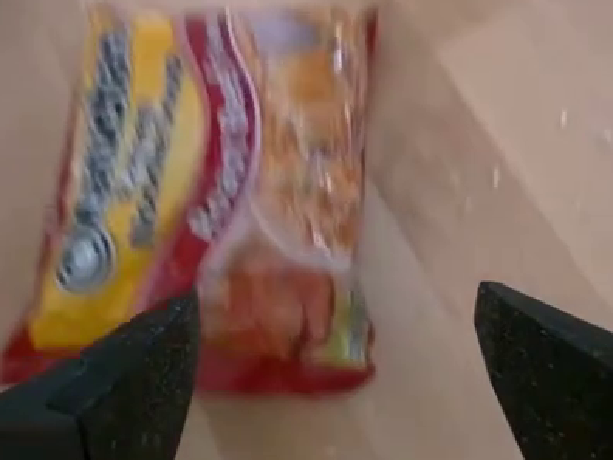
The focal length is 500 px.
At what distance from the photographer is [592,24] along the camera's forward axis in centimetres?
20.4

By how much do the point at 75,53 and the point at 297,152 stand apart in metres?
0.135

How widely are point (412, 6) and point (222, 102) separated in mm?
104

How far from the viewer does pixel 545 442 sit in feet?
0.274

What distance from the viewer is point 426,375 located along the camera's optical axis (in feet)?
0.570

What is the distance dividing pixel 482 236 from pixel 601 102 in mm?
71

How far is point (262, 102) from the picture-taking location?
16.0 centimetres

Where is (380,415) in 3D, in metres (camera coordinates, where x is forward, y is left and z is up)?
(0.172, -0.025, -0.063)

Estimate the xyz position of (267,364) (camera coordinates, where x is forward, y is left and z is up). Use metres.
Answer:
(0.141, 0.011, -0.038)

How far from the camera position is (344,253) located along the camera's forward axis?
0.472 feet

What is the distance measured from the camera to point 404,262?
18.4 cm

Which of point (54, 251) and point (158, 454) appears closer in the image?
point (158, 454)

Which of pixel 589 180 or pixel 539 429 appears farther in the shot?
pixel 589 180

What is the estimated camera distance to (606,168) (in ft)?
0.614

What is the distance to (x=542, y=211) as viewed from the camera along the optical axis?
7.28 inches

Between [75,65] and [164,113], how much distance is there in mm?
89
